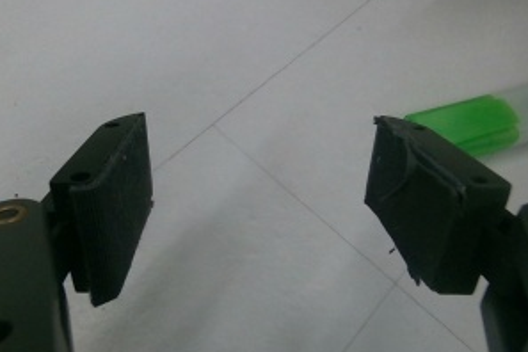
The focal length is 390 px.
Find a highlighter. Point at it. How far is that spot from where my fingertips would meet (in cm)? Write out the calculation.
Where the fingertips would meet: pixel (251, 163), depth: about 10.8 cm
Highlighter: pixel (514, 114), depth: about 15.5 cm
Ahead = object depth - fingertip depth = 15.5 - 10.8 = 4.7 cm
Right of the fingertips: about 10.9 cm
Down from the fingertips: about -2.2 cm
Total distance = sqrt(ahead^2 + right^2 + down^2) = sqrt(4.7^2 + 10.9^2 + (-2.2)^2) = 12.1 cm
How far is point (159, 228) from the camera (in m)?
0.14
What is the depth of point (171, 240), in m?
0.14
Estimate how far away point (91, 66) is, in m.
0.17
